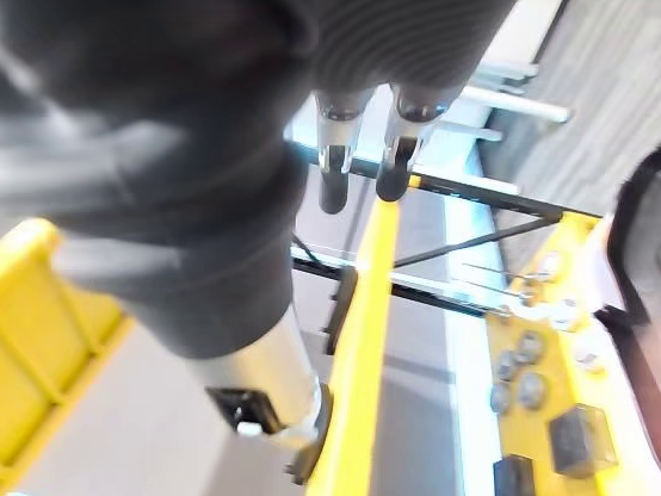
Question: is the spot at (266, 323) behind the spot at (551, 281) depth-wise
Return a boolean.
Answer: False

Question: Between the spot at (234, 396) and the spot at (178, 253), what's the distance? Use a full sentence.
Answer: The segment joining the spot at (234, 396) and the spot at (178, 253) has a length of 0.05 m.

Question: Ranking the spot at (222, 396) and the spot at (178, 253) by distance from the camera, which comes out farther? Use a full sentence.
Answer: Of the spot at (222, 396) and the spot at (178, 253), the one with the larger depth is the spot at (222, 396).

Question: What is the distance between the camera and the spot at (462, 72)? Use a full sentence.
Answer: From the lens, the spot at (462, 72) is about 0.07 m away.

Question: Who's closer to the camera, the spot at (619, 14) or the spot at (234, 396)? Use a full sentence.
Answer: Depth-wise, of the spot at (619, 14) and the spot at (234, 396), the nearer is the spot at (234, 396).

